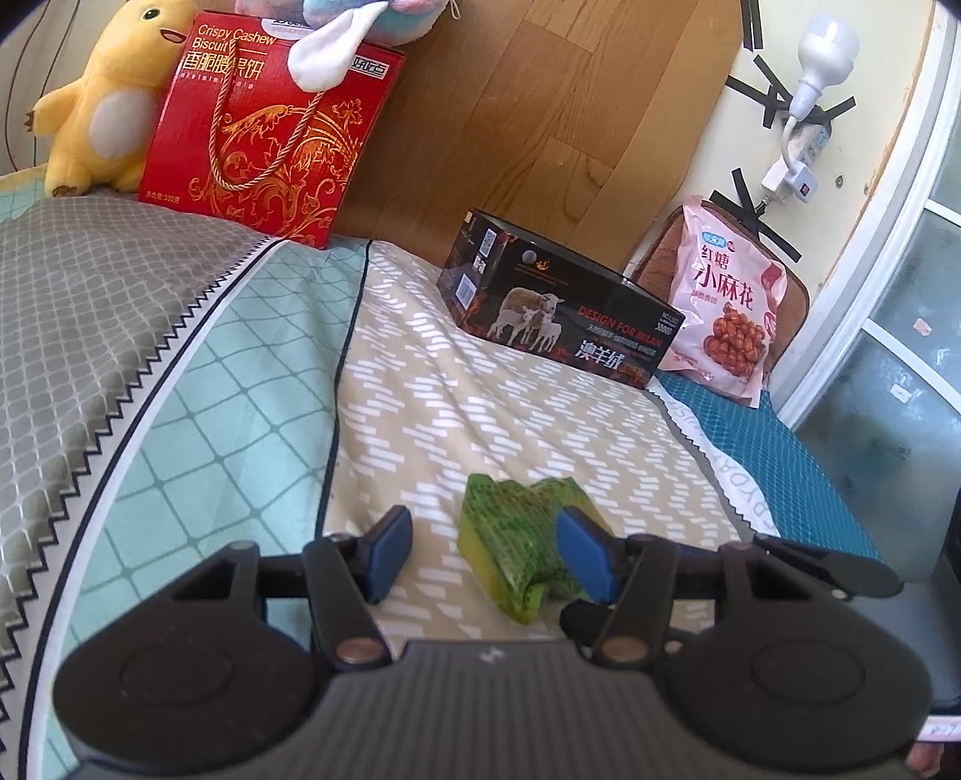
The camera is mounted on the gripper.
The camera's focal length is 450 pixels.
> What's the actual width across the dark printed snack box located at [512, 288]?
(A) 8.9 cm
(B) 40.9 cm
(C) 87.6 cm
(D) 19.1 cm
A
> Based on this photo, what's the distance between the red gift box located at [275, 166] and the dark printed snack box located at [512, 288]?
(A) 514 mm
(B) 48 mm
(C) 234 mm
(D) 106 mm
C
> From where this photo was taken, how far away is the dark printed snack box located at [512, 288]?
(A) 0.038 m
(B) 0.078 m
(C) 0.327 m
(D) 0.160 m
C
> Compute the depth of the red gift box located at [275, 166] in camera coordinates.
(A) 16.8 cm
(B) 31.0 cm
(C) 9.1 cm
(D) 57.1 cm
B
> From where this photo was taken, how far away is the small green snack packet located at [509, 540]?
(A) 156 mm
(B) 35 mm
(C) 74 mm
A
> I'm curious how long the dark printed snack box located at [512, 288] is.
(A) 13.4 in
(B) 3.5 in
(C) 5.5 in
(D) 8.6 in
D
